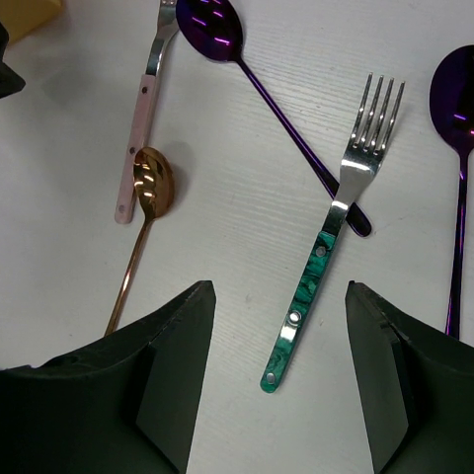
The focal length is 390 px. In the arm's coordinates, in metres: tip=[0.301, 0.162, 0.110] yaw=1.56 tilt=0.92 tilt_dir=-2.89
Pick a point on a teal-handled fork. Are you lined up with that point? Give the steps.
Teal-handled fork: pixel (311, 296)
Spot straight below the gripper: (334, 270)
Gap right in the picture ≈ -0.013 m
Gap up in the picture ≈ -0.016 m
Picture right, in the arm's axes = (cos(yaw), sin(yaw)) = (cos(1.56), sin(1.56)) = (0.011, 1.000)
Picture up, in the arm's axes = (-sin(yaw), cos(yaw)) = (-1.000, 0.011)
Move = gap right × picture right + gap up × picture up = -0.013 × (0.011, 1.000) + (-0.016) × (-1.000, 0.011) = (0.016, -0.013) m
Target = tip + move = (0.301, 0.162) + (0.016, -0.013) = (0.317, 0.149) m
Distance to move = √(0.016² + (-0.013)²) = 0.021 m
Lined up (within 0.02 m)? 0.021 ≥ 0.02, so no
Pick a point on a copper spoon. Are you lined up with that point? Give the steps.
Copper spoon: pixel (154, 185)
Spot straight below the gripper: (334, 270)
Gap right in the picture ≈ -0.122 m
Gap up in the picture ≈ 0.059 m
Picture right, in the arm's axes = (cos(yaw), sin(yaw)) = (cos(1.56), sin(1.56)) = (0.011, 1.000)
Picture up, in the arm's axes = (-sin(yaw), cos(yaw)) = (-1.000, 0.011)
Move = gap right × picture right + gap up × picture up = -0.122 × (0.011, 1.000) + 0.059 × (-1.000, 0.011) = (-0.060, -0.121) m
Target = tip + move = (0.301, 0.162) + (-0.060, -0.121) = (0.241, 0.041) m
Distance to move = √((-0.060)² + (-0.121)²) = 0.135 m
Lined up (within 0.02 m)? 0.135 ≥ 0.02, so no
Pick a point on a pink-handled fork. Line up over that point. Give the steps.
Pink-handled fork: pixel (138, 123)
Spot straight below the gripper: (334, 270)
Gap right in the picture ≈ -0.146 m
Gap up in the picture ≈ 0.108 m
Picture right, in the arm's axes = (cos(yaw), sin(yaw)) = (cos(1.56), sin(1.56)) = (0.011, 1.000)
Picture up, in the arm's axes = (-sin(yaw), cos(yaw)) = (-1.000, 0.011)
Move = gap right × picture right + gap up × picture up = -0.146 × (0.011, 1.000) + 0.108 × (-1.000, 0.011) = (-0.110, -0.145) m
Target = tip + move = (0.301, 0.162) + (-0.110, -0.145) = (0.191, 0.017) m
Distance to move = √((-0.110)² + (-0.145)²) = 0.182 m
Already lined up (within 0.02 m)? 0.182 ≥ 0.02, so no
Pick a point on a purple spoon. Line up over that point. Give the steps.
Purple spoon: pixel (223, 35)
Spot straight below the gripper: (334, 270)
Gap right in the picture ≈ -0.072 m
Gap up in the picture ≈ 0.159 m
Picture right, in the arm's axes = (cos(yaw), sin(yaw)) = (cos(1.56), sin(1.56)) = (0.011, 1.000)
Picture up, in the arm's axes = (-sin(yaw), cos(yaw)) = (-1.000, 0.011)
Move = gap right × picture right + gap up × picture up = -0.072 × (0.011, 1.000) + 0.159 × (-1.000, 0.011) = (-0.160, -0.070) m
Target = tip + move = (0.301, 0.162) + (-0.160, -0.070) = (0.141, 0.092) m
Distance to move = √((-0.160)² + (-0.070)²) = 0.175 m
Already lined up (within 0.02 m)? 0.175 ≥ 0.02, so no
